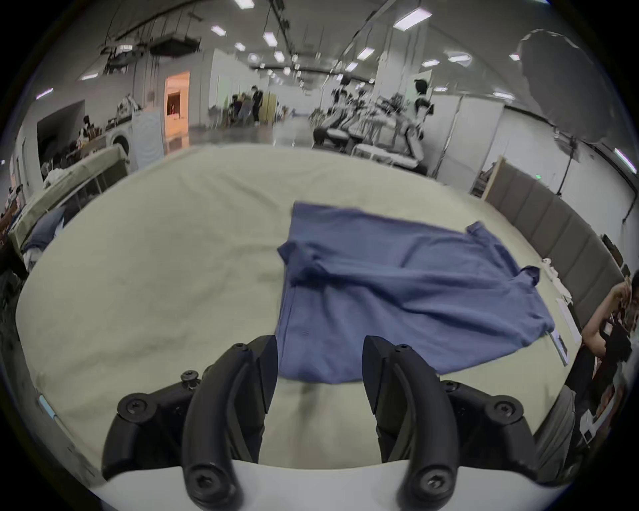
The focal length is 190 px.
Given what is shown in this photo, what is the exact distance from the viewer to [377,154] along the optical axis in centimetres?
130.2

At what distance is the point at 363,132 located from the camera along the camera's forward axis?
13.948 ft

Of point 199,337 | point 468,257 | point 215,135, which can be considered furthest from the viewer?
point 215,135

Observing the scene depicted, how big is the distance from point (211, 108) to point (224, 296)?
748.2cm

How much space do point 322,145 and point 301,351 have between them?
3928 millimetres

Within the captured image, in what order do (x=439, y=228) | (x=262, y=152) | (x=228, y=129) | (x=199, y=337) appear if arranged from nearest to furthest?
(x=199, y=337) → (x=439, y=228) → (x=262, y=152) → (x=228, y=129)

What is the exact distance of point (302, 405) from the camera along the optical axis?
0.123 metres

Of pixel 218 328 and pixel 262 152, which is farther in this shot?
pixel 262 152

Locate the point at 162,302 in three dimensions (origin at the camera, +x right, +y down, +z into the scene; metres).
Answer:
(-0.178, 0.053, 0.163)

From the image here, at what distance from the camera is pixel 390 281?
22.0 centimetres

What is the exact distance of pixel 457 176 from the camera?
2371mm

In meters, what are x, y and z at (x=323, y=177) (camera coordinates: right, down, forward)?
(0.013, -0.234, 0.528)

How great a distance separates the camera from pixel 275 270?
230 mm

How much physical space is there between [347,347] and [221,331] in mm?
122

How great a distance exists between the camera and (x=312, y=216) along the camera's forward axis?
332 mm

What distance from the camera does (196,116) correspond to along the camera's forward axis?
444.4 centimetres

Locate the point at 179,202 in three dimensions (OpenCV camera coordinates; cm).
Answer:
(-29.8, -11.4, 32.0)

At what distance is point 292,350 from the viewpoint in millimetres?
154

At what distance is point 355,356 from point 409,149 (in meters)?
2.902

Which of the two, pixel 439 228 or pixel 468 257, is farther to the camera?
pixel 439 228

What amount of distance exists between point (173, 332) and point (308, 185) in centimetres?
42.1

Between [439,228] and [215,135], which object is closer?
[439,228]

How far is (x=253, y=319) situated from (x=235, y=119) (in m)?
7.394
